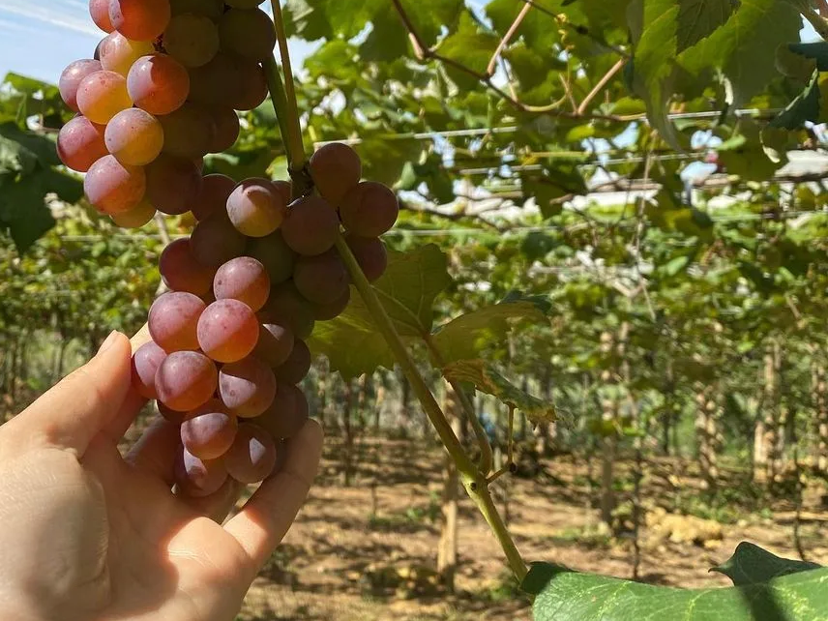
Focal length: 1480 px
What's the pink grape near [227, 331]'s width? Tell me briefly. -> About 2.1 cm, judging by the image.
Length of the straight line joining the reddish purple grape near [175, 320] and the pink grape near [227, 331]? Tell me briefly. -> Around 3.1 cm.
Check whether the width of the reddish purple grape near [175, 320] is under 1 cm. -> no
